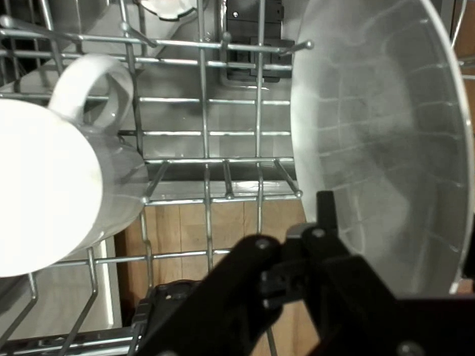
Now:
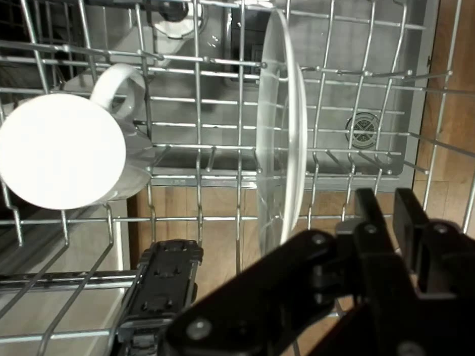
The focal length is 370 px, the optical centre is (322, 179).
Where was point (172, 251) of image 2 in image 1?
[176, 298]
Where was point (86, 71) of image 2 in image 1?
[46, 65]
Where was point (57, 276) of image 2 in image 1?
[22, 346]
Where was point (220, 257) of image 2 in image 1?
hidden
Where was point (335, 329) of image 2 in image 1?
on the gripper
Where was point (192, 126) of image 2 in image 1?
[197, 135]
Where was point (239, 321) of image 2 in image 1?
on the gripper
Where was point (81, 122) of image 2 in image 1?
[38, 137]
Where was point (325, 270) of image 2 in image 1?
on the gripper
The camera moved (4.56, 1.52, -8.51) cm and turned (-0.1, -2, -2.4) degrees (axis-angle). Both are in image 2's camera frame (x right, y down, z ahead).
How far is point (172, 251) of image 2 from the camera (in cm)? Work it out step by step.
In image 1: (176, 298)
Lens distortion: small
With the camera's turn undone = (176, 298) rotated by (0.1, 2, 2.4) degrees = (186, 290)
Shift in y = 290 - 251 = 39 px
Pixels from centre = 290 - 179 = 111 px
Depth = (focal length * move down - pixels from centre * move ahead) / shift = (370 * 1.52 - 111 * (-8.51)) / 39 = (562.4 - (-944.61)) / 39 = 1507.01 / 39 = 38.6 cm
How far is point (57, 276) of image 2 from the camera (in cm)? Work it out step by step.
In image 1: (22, 346)
Lens distortion: small
With the camera's turn undone = (22, 346) rotated by (0.1, 2, 2.4) degrees = (37, 329)
Shift in y = 329 - 276 = 53 px
Pixels from centre = 329 - 179 = 150 px
Depth = (focal length * move down - pixels from centre * move ahead) / shift = (370 * 1.52 - 150 * (-8.51)) / 53 = (562.4 - (-1276.5)) / 53 = 1838.9 / 53 = 34.7 cm
